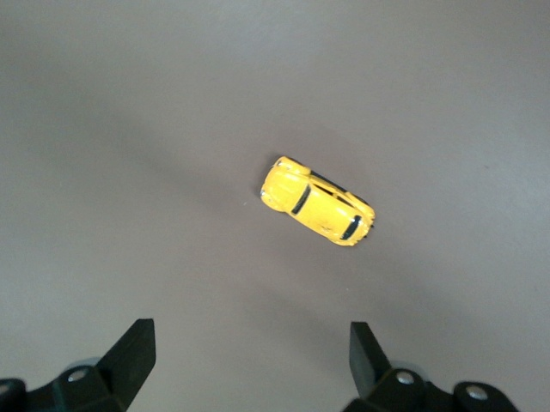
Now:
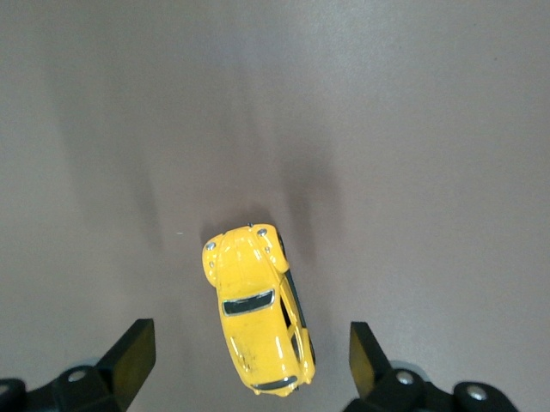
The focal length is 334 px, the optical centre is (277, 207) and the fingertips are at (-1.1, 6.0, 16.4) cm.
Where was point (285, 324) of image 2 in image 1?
[329, 195]
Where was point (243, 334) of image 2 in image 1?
[312, 214]
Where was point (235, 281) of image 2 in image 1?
[287, 196]
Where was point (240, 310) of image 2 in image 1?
[300, 206]
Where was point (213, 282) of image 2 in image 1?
[278, 208]
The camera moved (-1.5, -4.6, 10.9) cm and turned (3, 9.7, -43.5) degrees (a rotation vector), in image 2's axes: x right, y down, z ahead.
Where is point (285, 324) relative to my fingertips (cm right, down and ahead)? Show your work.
Match in image 1: (329, 195)
Lens distortion: small
Without the rotation = (329, 195) rotated by (-3, -9.7, 43.5) degrees = (265, 229)
Disparity in y = 229 - 324 = -95 px
Pixels from centre = 229 - 207 = 22 px
Depth = (focal length * move down - pixels from centre * move ahead) / disparity = (334 * (-4.6) - 22 * 10.9) / (-95) = (-1536.4 - 239.8) / (-95) = -1776.2 / (-95) = 18.7 cm
Right of the camera = (x - centre x) * depth / focal length = (285 - 277) * 18.7 / 334 = 0.4 cm
Down from the camera = (y - centre y) * depth / focal length = (324 - 207) * 18.7 / 334 = 6.6 cm
Offset = (right, down, depth) - fingertips = (0.4, 6.6, 18.7) - (-1.1, 6.0, 16.4) = (1.5, 0.6, 2.3) cm
Would the fingertips close on that exact spot? no
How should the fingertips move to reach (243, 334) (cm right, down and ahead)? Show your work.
Match in image 1: (312, 214)
Lens distortion: small
Without the rotation = (312, 214) rotated by (-3, -9.7, 43.5) degrees = (240, 232)
Disparity in y = 232 - 334 = -102 px
Pixels from centre = 232 - 207 = 25 px
Depth = (focal length * move down - pixels from centre * move ahead) / disparity = (334 * (-4.6) - 25 * 10.9) / (-102) = (-1536.4 - 272.5) / (-102) = -1808.9 / (-102) = 17.7 cm
Right of the camera = (x - centre x) * depth / focal length = (243 - 277) * 17.7 / 334 = -1.8 cm
Down from the camera = (y - centre y) * depth / focal length = (334 - 207) * 17.7 / 334 = 6.7 cm
Offset = (right, down, depth) - fingertips = (-1.8, 6.7, 17.7) - (-1.1, 6.0, 16.4) = (-0.7, 0.7, 1.3) cm
Would the fingertips close on that exact spot? maybe
